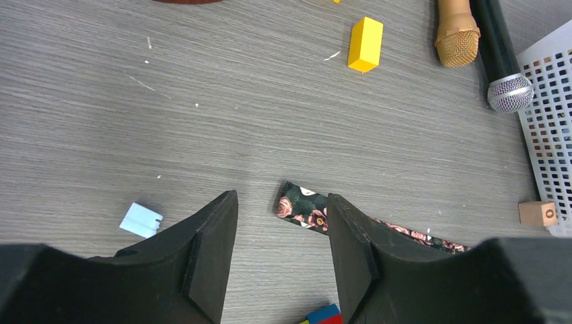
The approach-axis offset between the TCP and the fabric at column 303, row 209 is 2.5 inches.
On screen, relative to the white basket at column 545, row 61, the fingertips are lower.
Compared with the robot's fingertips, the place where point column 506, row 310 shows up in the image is lower.
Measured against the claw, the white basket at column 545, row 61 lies right.
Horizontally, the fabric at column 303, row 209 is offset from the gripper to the right.
